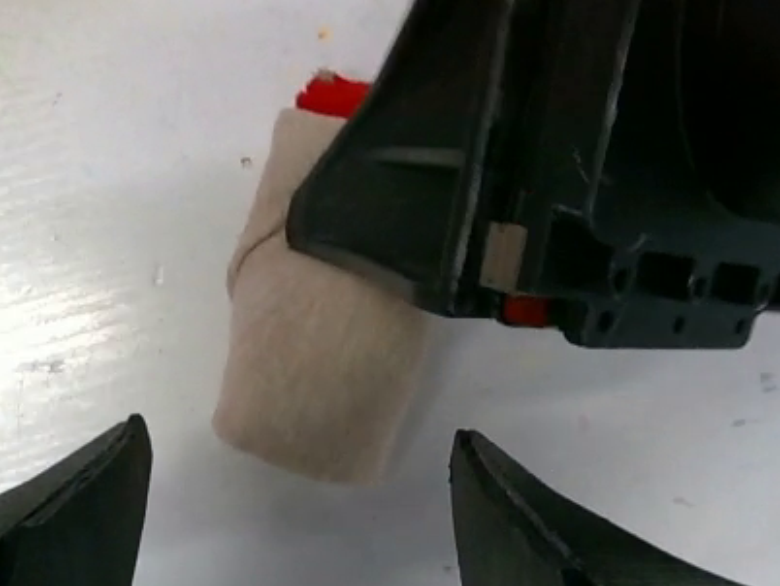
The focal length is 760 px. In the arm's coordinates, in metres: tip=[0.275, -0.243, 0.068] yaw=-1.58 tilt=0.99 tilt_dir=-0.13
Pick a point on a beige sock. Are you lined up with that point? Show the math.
Beige sock: at (326, 350)
Spot straight below the gripper: (288, 442)
Offset right in the picture ≈ 0.008 m
Offset up in the picture ≈ 0.020 m
Picture right, in the arm's axes = (cos(yaw), sin(yaw)) = (cos(-1.58), sin(-1.58)) = (-0.009, -1.000)
Picture up, in the arm's axes = (-sin(yaw), cos(yaw)) = (1.000, -0.009)
Move = offset right · picture right + offset up · picture up = 0.008 · (-0.009, -1.000) + 0.020 · (1.000, -0.009) = (0.020, -0.008) m
New position = tip + move = (0.275, -0.243) + (0.020, -0.008) = (0.295, -0.251) m
Length of the move = √(0.020² + (-0.008)²) = 0.022 m
Lined up (within 0.02 m)? 0.022 ≥ 0.02, so no
